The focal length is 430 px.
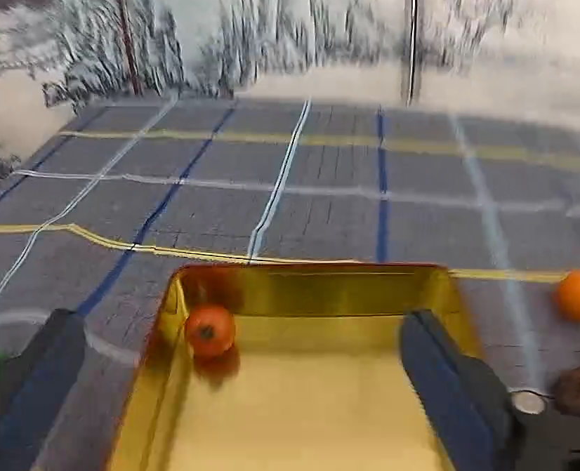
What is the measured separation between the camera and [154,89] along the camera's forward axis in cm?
72.2

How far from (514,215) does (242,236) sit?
0.259 meters

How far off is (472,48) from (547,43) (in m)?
0.153

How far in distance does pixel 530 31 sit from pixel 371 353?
2.217 ft

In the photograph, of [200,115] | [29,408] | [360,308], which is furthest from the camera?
[200,115]

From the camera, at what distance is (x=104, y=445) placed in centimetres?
20.7

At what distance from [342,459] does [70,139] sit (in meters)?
0.530

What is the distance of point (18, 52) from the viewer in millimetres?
651

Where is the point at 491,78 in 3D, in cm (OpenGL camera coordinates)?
(37.4, 27.3, -68.8)

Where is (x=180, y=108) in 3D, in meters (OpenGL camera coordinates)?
(-0.162, 0.188, -0.608)

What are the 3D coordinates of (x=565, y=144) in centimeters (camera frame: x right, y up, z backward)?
(38.9, 11.5, -50.5)

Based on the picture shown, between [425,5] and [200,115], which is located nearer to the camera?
[200,115]

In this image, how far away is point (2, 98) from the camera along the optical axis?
0.709 metres

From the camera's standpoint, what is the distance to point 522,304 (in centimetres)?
29.2

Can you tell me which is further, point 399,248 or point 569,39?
point 569,39

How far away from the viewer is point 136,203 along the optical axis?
1.336 feet

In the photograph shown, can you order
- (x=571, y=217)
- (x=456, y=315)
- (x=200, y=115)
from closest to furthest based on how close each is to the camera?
(x=456, y=315)
(x=571, y=217)
(x=200, y=115)

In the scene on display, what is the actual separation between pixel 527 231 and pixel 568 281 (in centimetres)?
9.6

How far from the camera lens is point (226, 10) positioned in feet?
2.091

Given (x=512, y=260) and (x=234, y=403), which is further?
(x=512, y=260)

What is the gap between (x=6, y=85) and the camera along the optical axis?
0.692m

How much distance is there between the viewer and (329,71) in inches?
27.94

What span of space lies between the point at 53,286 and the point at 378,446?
0.264 meters
